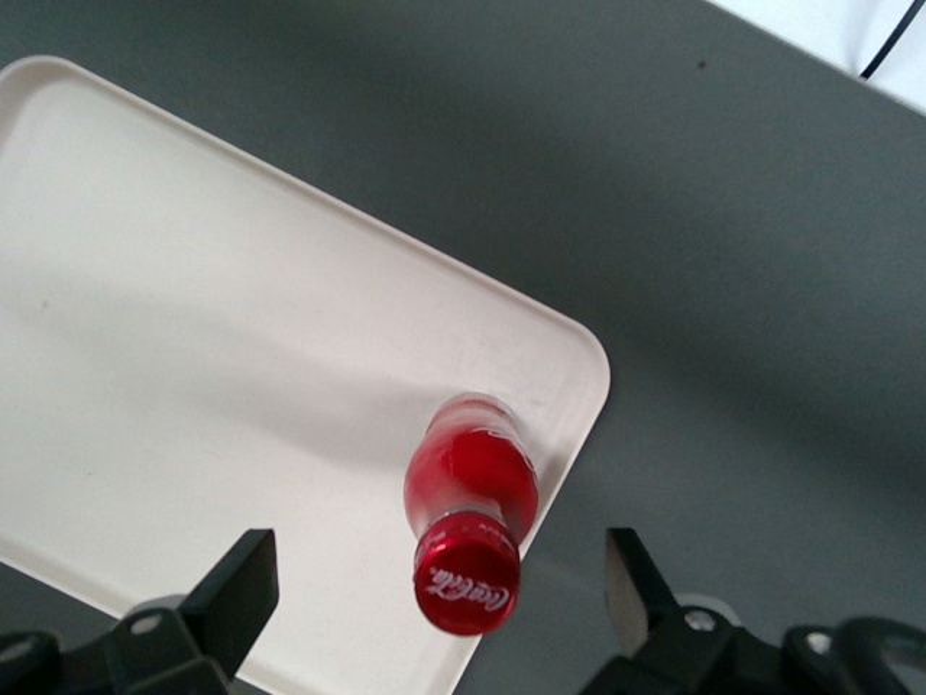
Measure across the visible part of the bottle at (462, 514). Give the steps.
Physical size ≈ 5.0 cm
Opposite edges: (408, 520), (537, 506)
Size in pixels = √((537 - 408)² + (520 - 506)²) = 130 px
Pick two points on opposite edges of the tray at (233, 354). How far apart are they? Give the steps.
Physical size ≈ 27.3 cm
Opposite edges: (110, 613), (324, 194)
Size in pixels = √((324 - 110)² + (613 - 194)²) = 470 px
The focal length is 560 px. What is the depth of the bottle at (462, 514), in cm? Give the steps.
Distance from the camera = focal length · physical size / size in pixels = 560 · 5.0 / 130 = 21.5 cm
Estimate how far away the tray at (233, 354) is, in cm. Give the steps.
Distance from the camera = focal length · physical size / size in pixels = 560 · 27.3 / 470 = 32.5 cm
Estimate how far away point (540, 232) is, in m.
0.323
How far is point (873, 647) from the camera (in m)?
0.100
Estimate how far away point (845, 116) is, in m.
0.326
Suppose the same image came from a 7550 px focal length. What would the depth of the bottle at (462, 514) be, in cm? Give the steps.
Distance from the camera = focal length · physical size / size in pixels = 7550 · 5.0 / 130 = 290.4 cm
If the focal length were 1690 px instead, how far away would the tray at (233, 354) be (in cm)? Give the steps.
Distance from the camera = focal length · physical size / size in pixels = 1690 · 27.3 / 470 = 98.2 cm
